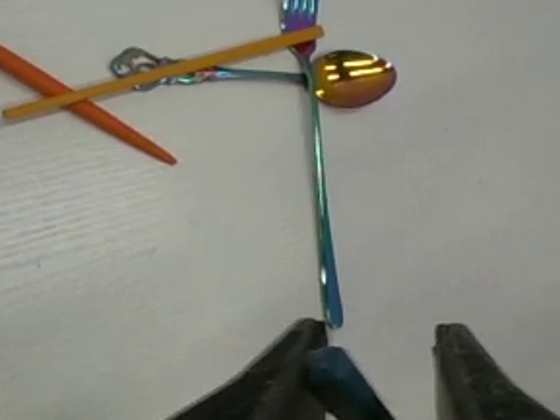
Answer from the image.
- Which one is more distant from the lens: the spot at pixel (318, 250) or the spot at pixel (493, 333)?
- the spot at pixel (493, 333)
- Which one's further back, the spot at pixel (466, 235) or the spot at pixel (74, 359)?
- the spot at pixel (466, 235)
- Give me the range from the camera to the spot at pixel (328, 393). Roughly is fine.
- about 119 mm
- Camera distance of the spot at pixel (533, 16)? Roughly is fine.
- about 592 mm
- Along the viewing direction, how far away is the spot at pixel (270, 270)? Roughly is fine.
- about 388 mm
